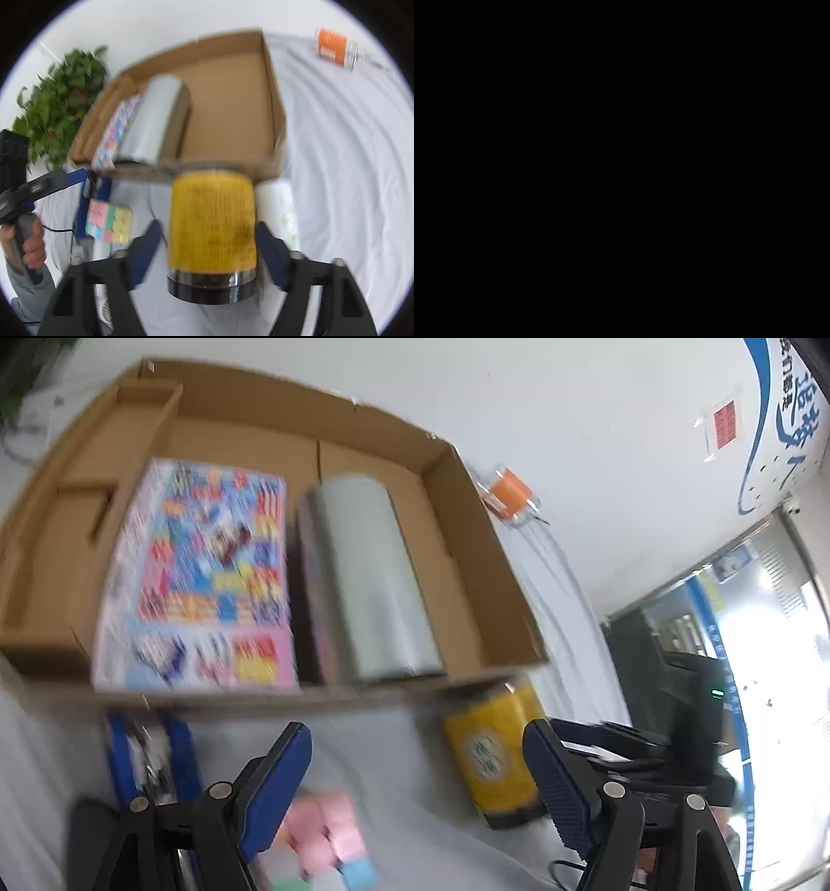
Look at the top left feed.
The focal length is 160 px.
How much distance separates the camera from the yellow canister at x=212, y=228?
Looks like 4.0 in.

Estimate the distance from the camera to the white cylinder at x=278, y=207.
The camera is 4.9 in from the white cylinder at x=278, y=207.

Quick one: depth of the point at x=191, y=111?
I'd estimate 10.6 in.

